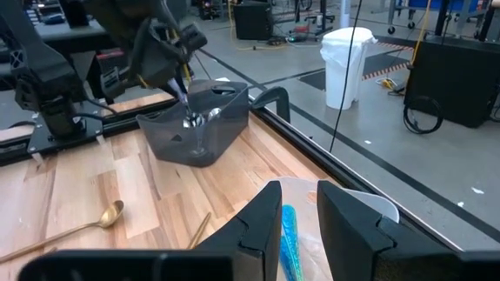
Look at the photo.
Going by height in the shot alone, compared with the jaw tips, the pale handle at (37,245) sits lower.
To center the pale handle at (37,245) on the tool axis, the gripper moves 31.5cm to the left and 19.2cm down.
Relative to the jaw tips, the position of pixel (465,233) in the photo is lower.
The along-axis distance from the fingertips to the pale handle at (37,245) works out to 19.0cm.
